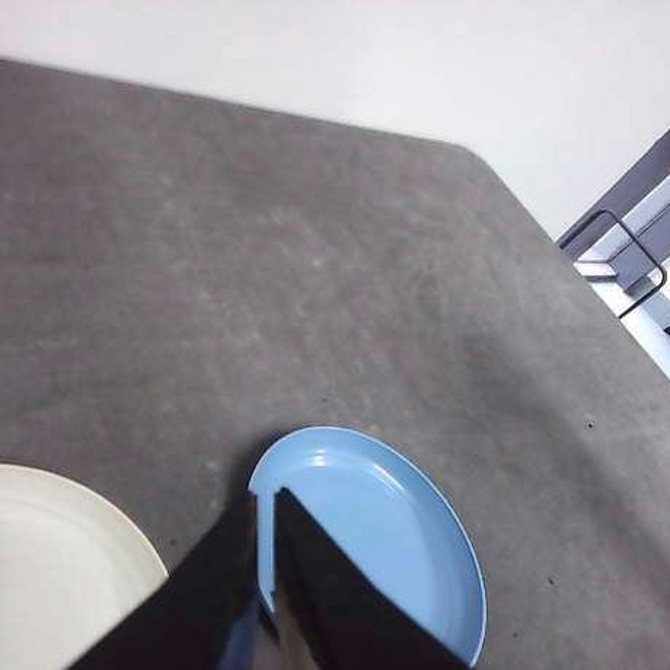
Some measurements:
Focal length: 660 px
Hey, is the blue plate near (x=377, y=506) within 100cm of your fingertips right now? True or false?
True
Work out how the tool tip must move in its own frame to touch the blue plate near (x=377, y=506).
Right: 8.6cm, down: 22.8cm, forward: 34.3cm
